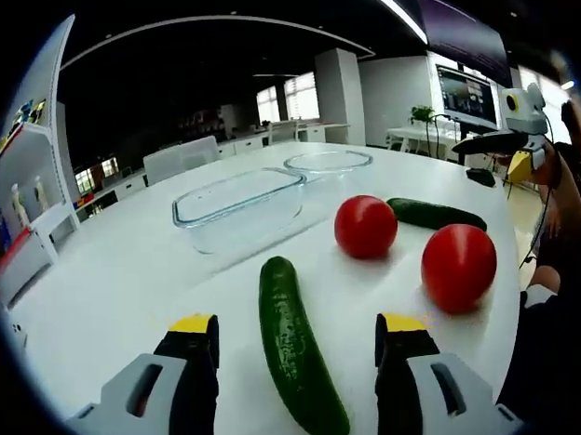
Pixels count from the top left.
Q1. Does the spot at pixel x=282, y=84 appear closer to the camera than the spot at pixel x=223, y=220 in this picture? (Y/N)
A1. N

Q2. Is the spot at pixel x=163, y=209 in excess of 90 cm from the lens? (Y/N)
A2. N

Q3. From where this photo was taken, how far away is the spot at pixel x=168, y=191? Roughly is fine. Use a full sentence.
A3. The picture puts the spot at pixel x=168, y=191 at a depth of 61 cm.

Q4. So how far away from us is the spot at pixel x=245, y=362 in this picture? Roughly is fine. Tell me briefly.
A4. The depth at the spot at pixel x=245, y=362 is 11 cm.

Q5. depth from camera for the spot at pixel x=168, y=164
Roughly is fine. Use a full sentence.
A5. The camera sees the spot at pixel x=168, y=164 at a depth of 92 cm.

